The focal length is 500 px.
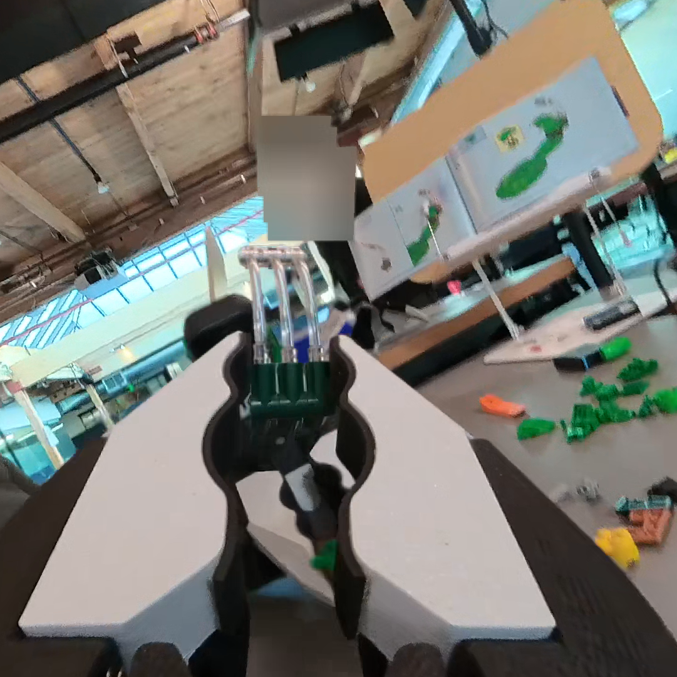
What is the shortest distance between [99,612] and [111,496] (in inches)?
0.83

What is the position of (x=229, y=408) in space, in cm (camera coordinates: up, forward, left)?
(-1.5, 10.1, 2.3)

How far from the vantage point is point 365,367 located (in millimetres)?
117

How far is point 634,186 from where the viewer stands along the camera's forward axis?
7.468 feet

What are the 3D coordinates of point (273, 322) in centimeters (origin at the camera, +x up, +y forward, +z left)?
(0.4, 15.5, 2.1)

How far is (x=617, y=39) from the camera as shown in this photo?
64.5 centimetres

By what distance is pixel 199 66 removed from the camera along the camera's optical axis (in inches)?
182.90

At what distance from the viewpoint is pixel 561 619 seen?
64 millimetres

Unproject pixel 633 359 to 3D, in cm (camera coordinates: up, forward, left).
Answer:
(-2.2, 46.0, -24.9)

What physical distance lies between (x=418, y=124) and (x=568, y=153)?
0.213 meters

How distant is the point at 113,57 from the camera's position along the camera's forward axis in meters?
3.533

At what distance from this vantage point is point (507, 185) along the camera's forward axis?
2.247 ft

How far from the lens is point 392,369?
2.905ft

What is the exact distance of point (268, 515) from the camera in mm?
234
